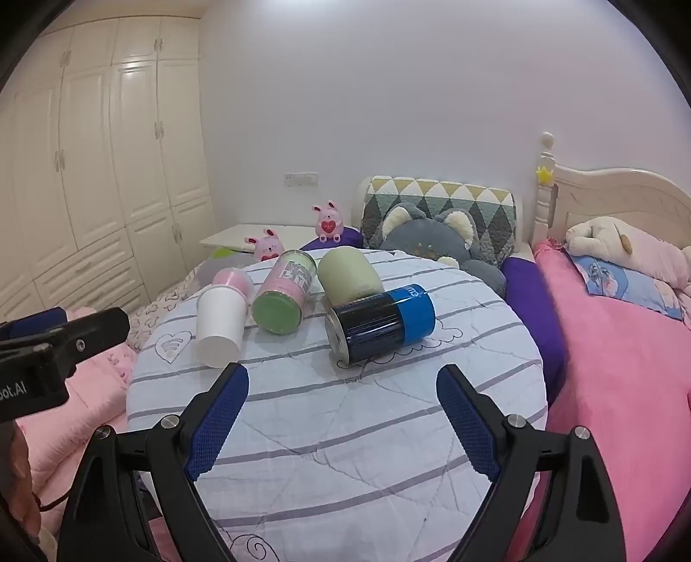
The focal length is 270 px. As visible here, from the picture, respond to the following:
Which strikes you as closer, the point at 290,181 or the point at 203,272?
the point at 203,272

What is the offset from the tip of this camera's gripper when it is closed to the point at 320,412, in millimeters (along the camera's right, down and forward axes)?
(-21, 70, 96)

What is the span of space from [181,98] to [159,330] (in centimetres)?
200.6

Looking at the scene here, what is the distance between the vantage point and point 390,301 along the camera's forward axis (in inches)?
10.70

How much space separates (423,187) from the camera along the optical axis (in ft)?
3.379

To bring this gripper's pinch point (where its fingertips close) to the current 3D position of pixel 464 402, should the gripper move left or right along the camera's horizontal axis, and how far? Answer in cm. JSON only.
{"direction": "right", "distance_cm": 4.3}

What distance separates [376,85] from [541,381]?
1.310 metres

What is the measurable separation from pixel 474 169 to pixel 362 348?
108.6cm

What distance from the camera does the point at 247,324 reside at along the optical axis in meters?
0.350

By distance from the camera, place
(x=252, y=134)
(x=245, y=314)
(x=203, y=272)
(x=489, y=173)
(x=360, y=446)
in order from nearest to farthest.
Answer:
(x=360, y=446), (x=245, y=314), (x=489, y=173), (x=203, y=272), (x=252, y=134)

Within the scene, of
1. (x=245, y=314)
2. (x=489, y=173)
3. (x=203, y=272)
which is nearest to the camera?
(x=245, y=314)

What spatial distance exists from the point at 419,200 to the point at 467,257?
32.0cm

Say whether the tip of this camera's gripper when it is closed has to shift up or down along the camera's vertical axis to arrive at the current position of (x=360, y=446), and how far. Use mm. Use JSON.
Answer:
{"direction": "down", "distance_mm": 86}

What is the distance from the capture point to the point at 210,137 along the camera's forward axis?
1.565 metres

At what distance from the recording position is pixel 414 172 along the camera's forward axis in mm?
1111

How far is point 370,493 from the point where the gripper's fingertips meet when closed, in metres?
0.112

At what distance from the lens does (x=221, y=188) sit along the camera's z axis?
1756 millimetres

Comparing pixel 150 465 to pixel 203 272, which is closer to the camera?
pixel 150 465

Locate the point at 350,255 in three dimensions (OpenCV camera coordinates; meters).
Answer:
(0.011, -0.054, 0.361)

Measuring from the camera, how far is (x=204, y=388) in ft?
0.815

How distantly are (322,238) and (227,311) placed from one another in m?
0.775

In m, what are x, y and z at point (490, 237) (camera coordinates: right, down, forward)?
(0.569, -0.221, 0.887)

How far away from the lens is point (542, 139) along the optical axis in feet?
2.392

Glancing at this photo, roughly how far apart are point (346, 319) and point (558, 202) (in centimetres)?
114.6

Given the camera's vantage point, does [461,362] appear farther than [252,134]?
No

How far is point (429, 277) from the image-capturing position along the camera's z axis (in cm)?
43.3

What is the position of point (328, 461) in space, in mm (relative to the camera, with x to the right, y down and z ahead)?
(-10, 131, 181)
